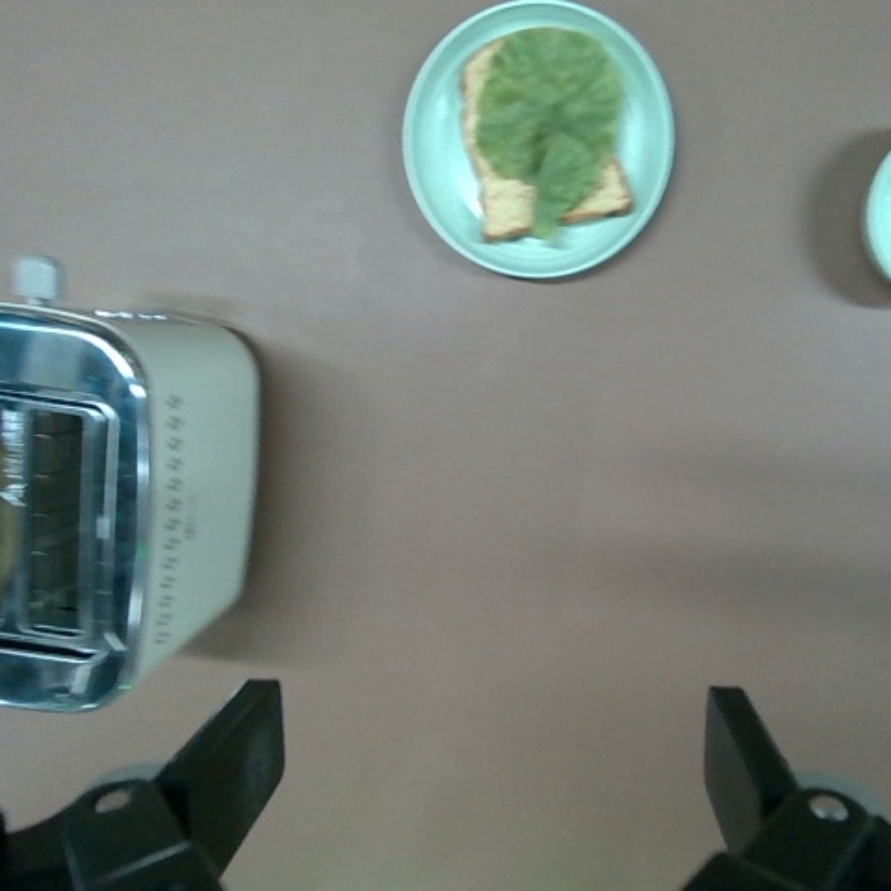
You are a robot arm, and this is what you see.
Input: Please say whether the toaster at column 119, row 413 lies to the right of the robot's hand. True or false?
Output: False.
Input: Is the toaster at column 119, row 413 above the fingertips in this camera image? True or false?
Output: True.
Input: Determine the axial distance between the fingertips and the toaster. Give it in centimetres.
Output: Approx. 26.1 centimetres.
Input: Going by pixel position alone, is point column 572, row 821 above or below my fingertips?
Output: Below.
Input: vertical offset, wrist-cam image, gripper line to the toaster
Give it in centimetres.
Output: Up by 6.3 centimetres.
